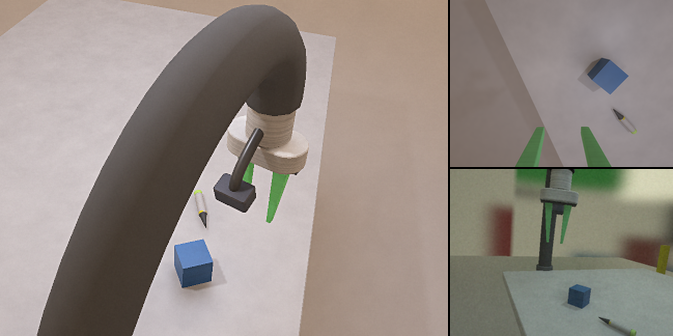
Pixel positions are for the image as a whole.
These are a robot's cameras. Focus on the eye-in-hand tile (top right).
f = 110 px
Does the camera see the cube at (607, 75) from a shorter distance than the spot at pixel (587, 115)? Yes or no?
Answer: yes
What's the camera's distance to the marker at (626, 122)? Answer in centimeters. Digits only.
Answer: 29.8
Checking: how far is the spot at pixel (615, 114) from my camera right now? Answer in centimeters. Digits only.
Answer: 31.0
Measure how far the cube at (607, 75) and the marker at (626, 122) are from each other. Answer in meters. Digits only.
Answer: 0.160
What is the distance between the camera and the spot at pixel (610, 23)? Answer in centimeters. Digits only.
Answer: 24.4
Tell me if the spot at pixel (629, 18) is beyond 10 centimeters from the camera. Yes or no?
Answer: yes
